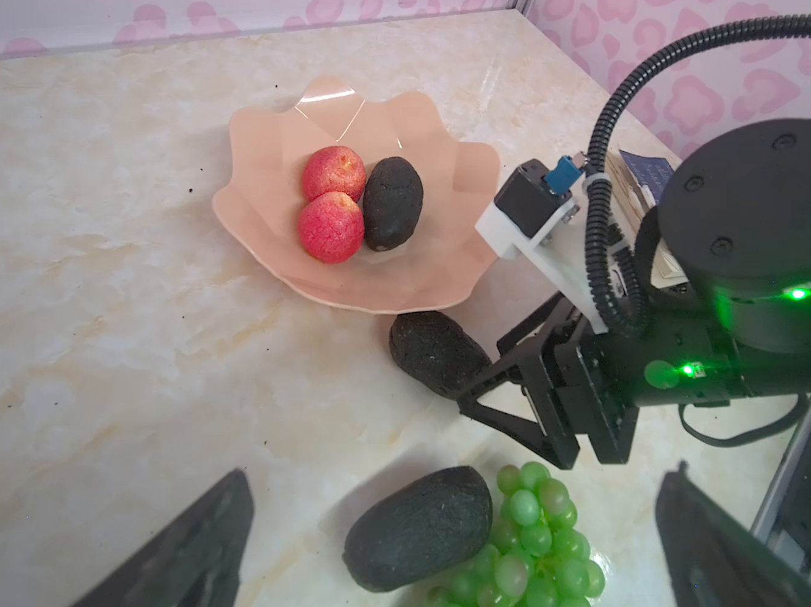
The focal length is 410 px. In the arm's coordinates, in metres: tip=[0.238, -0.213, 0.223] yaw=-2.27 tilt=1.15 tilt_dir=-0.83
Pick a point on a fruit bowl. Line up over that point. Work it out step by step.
Fruit bowl: at (423, 275)
Spot straight below the gripper: (357, 561)
Error right in the image ≈ 0.033 m
Error up in the image ≈ 0.197 m
Image right, in the arm's axes = (cos(yaw), sin(yaw)) = (cos(-2.27), sin(-2.27)) = (-0.644, -0.765)
Image up, in the arm's axes = (-sin(yaw), cos(yaw)) = (0.765, -0.644)
Move = error right × image right + error up × image up = 0.033 × (-0.644, -0.765) + 0.197 × (0.765, -0.644) = (0.129, -0.152) m
Goal = tip + move = (0.238, -0.213) + (0.129, -0.152) = (0.367, -0.365) m
Length of the move = √(0.129² + (-0.152)²) = 0.199 m
Lined up before moving (within 0.02 m)? 0.199 ≥ 0.02, so no
